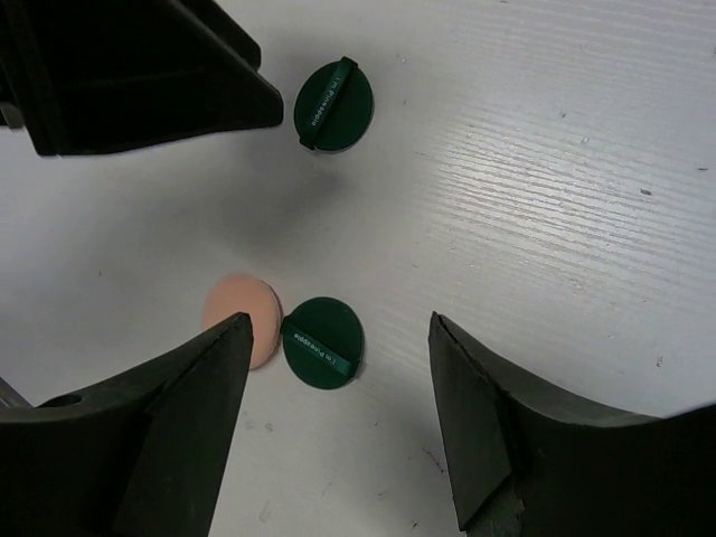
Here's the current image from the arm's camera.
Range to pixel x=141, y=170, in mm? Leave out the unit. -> 327
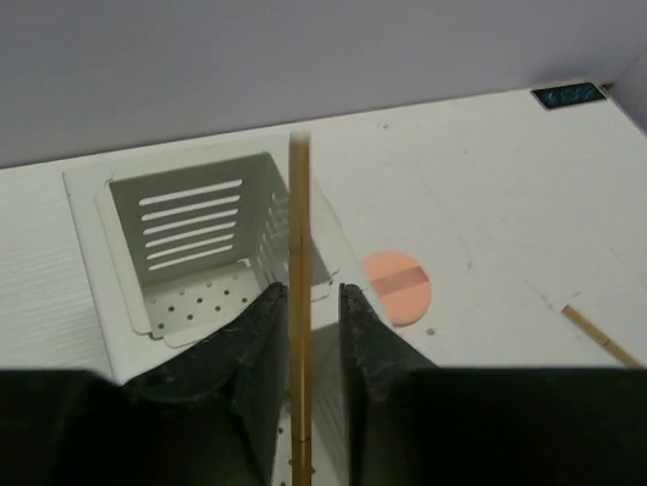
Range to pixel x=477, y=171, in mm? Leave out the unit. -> 450
